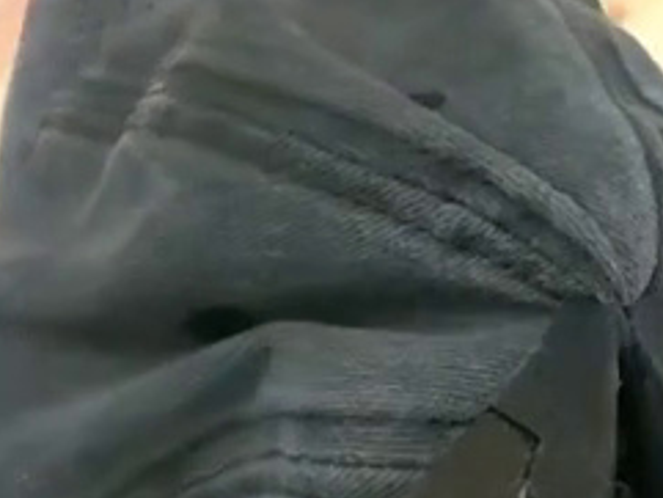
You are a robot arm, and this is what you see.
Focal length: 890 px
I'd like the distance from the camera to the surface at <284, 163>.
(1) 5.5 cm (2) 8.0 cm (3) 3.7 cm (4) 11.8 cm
(4)
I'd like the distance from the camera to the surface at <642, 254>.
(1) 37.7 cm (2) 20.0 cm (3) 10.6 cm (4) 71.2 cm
(3)
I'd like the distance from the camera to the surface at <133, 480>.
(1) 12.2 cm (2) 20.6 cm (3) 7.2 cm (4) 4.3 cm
(1)
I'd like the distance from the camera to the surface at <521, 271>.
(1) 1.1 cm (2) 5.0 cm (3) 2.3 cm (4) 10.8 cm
(4)
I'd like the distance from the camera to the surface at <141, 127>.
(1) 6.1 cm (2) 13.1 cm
(2)
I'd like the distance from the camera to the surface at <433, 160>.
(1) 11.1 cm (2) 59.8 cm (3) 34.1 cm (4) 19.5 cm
(1)
